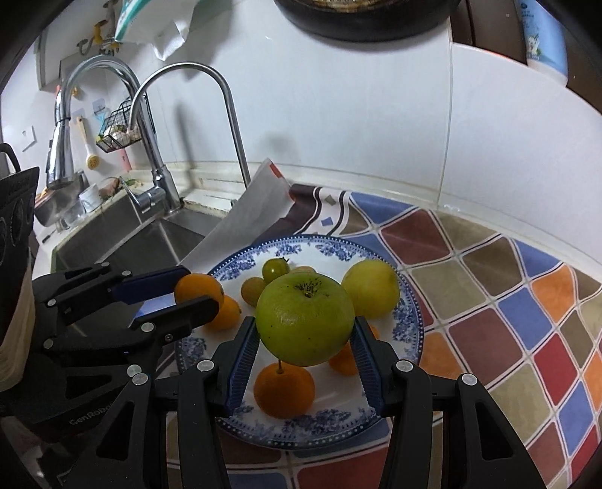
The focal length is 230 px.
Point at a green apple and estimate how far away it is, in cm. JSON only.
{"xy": [304, 315], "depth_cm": 9.9}
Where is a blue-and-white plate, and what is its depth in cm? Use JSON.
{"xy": [339, 413], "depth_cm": 13.1}
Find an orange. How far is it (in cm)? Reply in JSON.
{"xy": [285, 394], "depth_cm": 12.4}
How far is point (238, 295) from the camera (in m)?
0.23
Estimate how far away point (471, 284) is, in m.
0.21
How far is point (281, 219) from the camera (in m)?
0.32
